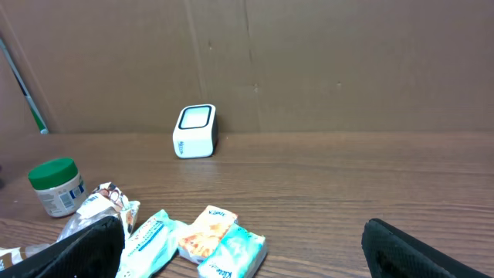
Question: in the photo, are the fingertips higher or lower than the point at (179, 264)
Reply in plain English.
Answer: In the photo, the fingertips appear higher than the point at (179, 264).

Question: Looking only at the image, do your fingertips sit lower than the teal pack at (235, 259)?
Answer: No.

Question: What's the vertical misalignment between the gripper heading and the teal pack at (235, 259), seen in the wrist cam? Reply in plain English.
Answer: Looks like 16.4 cm down.

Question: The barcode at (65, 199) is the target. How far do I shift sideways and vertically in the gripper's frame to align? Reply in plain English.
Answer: Go 30.4 cm to the left and 19.8 cm down.

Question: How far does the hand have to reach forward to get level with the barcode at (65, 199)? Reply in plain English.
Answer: The barcode at (65, 199) is 26.4 cm ahead.

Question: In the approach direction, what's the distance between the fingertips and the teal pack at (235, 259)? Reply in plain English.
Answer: Estimated 12.2 cm.

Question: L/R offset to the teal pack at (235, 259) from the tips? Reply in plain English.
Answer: Around 1.1 cm to the left.

